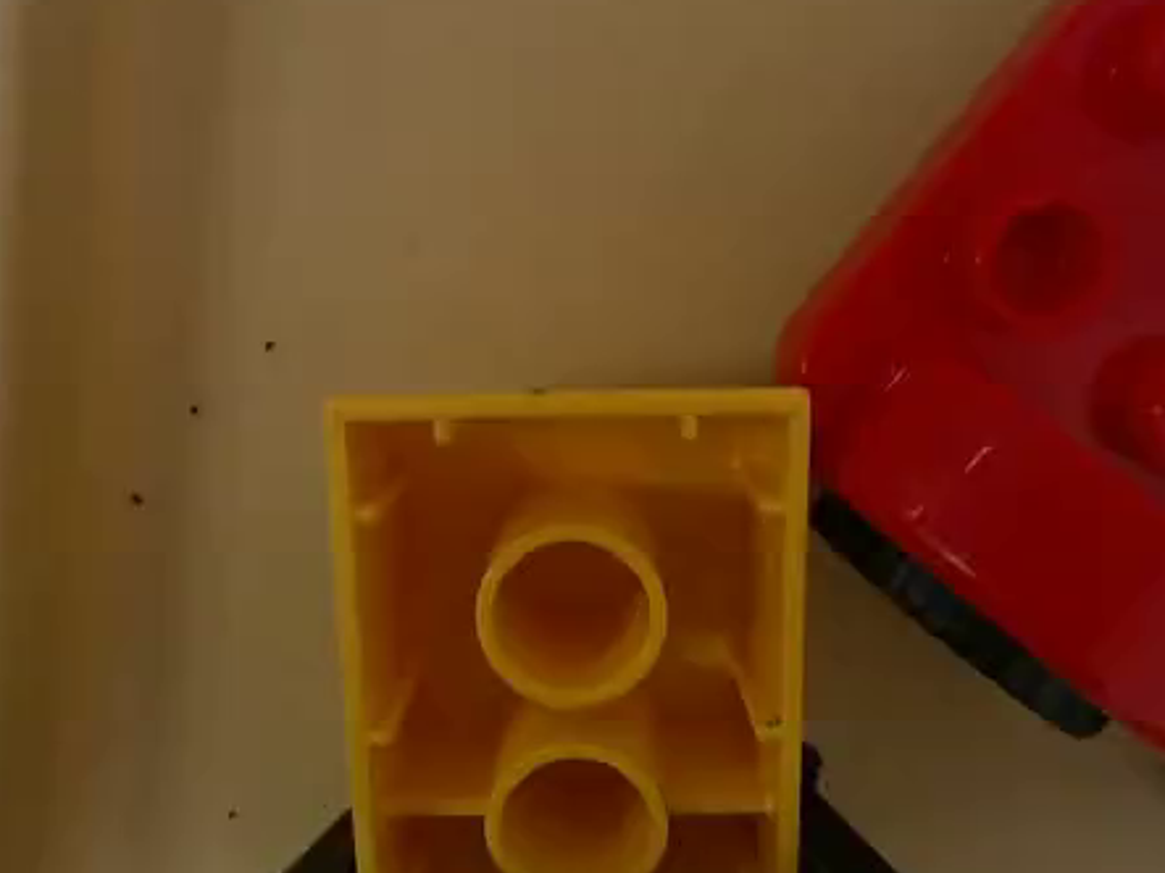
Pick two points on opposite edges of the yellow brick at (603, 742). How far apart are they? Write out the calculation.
Actual size ≈ 3.3 cm
Endpoints: (351, 742), (800, 742)
Size in the image = 800 - 351 = 449 px
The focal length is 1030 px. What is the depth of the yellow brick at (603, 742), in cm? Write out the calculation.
Depth = focal length × actual size / size in the image = 1030 × 3.3 / 449 = 7.6 cm
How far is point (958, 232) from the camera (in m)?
0.069
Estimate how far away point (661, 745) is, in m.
0.081
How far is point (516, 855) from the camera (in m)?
0.076
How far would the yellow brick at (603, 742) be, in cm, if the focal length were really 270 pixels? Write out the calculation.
Depth = focal length × actual size / size in the image = 270 × 3.3 / 449 = 2.0 cm
